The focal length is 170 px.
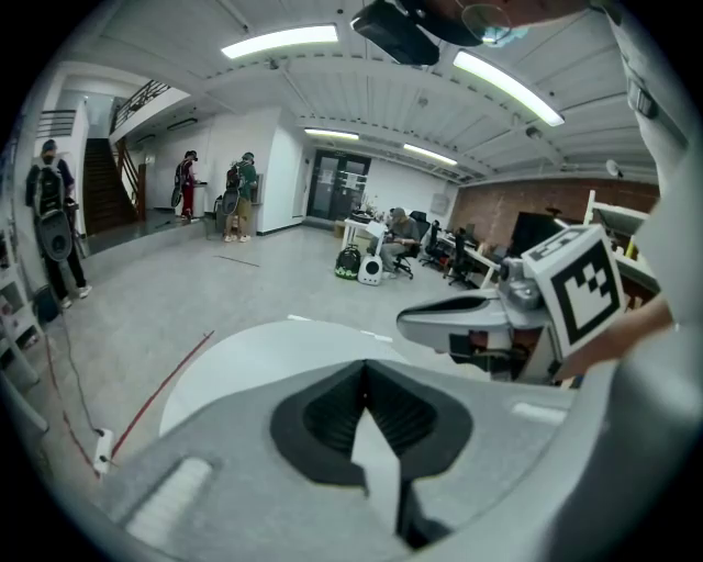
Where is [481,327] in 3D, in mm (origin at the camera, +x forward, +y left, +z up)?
(102, -91, -35)

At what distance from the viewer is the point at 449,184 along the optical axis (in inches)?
166.57

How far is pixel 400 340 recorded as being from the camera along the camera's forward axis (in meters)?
1.32

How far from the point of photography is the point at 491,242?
9.226 ft

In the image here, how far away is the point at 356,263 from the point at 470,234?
111.19 inches

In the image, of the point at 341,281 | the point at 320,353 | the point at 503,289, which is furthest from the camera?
the point at 341,281

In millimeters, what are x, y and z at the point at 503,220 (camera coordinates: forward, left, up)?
(2513, -2858, 1160)

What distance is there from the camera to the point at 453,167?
11.239 feet

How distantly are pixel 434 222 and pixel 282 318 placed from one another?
3619 millimetres

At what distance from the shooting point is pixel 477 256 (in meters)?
2.44

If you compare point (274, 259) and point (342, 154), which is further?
point (342, 154)

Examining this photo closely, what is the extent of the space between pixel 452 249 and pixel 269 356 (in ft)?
14.21

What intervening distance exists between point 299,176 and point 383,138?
234.0 cm

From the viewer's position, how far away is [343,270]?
2.10 meters

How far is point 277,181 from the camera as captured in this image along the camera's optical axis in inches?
118.99

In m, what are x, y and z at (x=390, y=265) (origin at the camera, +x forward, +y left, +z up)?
(2.402, -0.488, 0.209)

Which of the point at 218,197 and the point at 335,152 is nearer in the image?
the point at 218,197

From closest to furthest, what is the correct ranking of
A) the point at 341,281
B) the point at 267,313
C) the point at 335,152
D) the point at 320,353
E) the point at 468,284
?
the point at 320,353
the point at 267,313
the point at 341,281
the point at 468,284
the point at 335,152

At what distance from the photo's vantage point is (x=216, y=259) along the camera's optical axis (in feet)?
5.88

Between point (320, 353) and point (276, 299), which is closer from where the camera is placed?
point (320, 353)

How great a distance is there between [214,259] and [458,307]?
8.499ft

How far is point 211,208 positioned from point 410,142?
454.2cm

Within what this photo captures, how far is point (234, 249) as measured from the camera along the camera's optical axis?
2.19 meters
